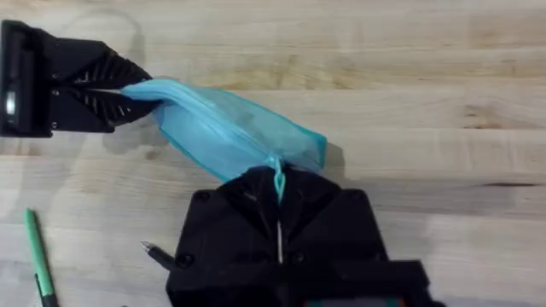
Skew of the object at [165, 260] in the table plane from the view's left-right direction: 30 deg
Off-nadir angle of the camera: 15 deg
